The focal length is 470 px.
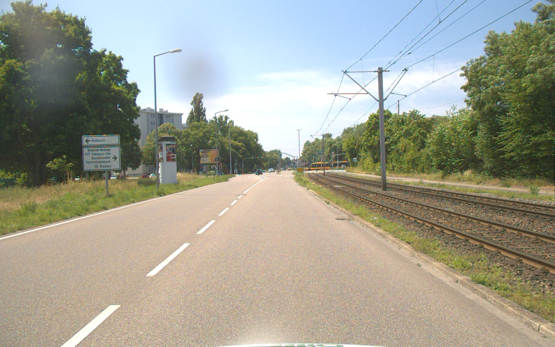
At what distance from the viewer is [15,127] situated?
34661mm

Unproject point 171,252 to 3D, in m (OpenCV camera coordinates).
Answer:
(-2.02, 1.42, 8.58)

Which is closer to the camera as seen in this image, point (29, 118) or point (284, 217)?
point (284, 217)

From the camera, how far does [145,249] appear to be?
8.84 meters

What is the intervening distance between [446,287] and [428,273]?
801 mm

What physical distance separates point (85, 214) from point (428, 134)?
46634 millimetres

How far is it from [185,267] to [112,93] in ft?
120

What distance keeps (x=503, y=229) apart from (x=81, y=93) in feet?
123

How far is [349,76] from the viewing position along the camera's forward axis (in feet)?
96.1

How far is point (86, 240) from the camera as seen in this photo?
10.0 metres

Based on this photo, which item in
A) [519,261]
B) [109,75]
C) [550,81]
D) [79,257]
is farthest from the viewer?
[109,75]

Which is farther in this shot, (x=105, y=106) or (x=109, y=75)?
(x=109, y=75)

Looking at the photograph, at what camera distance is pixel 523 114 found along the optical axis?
2996 cm

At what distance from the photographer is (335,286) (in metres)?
6.10

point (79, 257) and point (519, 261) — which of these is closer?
point (519, 261)

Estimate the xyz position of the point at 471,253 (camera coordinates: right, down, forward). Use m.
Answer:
(3.26, 1.36, 8.03)

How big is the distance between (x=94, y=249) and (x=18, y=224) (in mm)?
5212

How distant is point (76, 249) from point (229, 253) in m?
3.08

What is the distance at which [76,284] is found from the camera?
610 centimetres

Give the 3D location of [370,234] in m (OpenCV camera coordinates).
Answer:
(2.14, 1.47, 11.30)

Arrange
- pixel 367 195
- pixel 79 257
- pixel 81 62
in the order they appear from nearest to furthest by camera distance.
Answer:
pixel 79 257, pixel 367 195, pixel 81 62

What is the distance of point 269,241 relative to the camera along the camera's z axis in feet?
32.4

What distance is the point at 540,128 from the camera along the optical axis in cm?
2857
